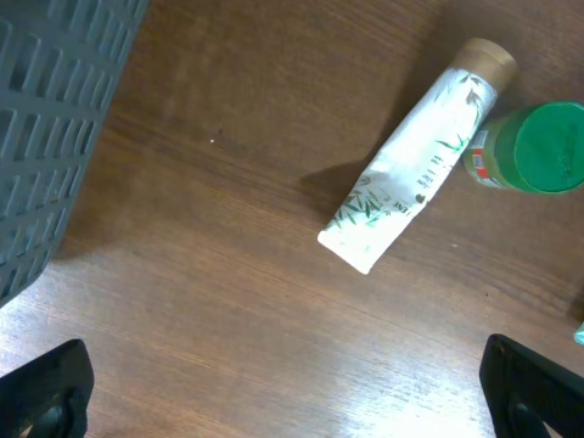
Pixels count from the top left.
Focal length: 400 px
Question: Assess if point (516, 123) is at a larger distance from the camera than point (262, 413).
Answer: No.

Question: Assess if point (415, 366) is at a larger distance from the camera than point (35, 397).
Answer: Yes.

Question: How far does the camera sit from point (150, 200)?
Answer: 35.8 centimeters.

